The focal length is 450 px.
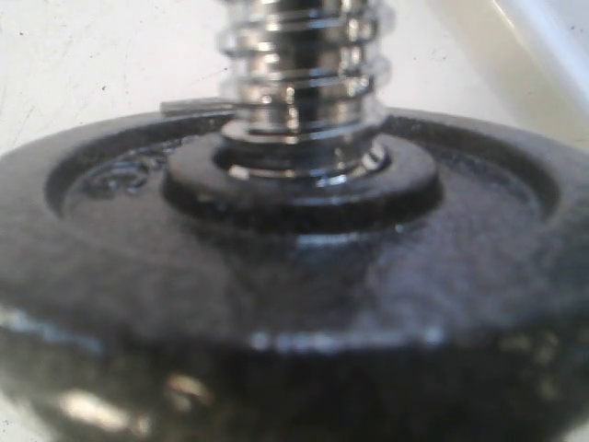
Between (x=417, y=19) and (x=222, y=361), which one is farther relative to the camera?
(x=417, y=19)

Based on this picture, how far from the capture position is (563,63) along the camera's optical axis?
6.99 inches

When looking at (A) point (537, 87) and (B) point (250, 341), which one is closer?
(B) point (250, 341)

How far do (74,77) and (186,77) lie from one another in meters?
0.04

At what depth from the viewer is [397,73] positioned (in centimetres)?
17.9

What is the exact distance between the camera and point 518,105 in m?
0.18

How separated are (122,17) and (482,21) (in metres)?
0.14

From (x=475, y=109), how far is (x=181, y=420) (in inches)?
6.41

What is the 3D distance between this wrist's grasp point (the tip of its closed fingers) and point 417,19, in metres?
0.13

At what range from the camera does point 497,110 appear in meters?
0.18

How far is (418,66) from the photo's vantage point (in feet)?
0.58

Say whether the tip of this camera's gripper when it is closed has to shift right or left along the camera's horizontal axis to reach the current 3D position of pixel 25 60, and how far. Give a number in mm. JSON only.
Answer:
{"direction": "left", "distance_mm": 104}

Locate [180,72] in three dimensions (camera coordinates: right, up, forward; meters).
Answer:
(-0.043, 0.049, 0.174)

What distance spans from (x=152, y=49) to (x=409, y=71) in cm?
10.0

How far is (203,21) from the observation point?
17.4 centimetres

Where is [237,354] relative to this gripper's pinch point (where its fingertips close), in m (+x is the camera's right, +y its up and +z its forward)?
(-0.008, 0.014, -0.066)

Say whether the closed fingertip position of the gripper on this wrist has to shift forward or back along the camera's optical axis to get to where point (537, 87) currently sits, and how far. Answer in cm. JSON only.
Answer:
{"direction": "forward", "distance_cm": 5.9}

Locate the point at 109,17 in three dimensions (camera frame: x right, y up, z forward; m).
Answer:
(-0.069, 0.069, 0.172)

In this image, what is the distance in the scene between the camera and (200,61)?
17.4 centimetres

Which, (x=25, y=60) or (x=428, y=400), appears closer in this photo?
(x=428, y=400)

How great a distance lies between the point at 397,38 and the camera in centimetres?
17.8

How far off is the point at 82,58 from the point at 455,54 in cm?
14.3

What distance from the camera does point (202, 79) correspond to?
17.4cm

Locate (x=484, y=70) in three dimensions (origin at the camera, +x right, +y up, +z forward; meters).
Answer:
(0.075, 0.051, 0.178)

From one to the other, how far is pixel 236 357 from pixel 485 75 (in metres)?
0.16
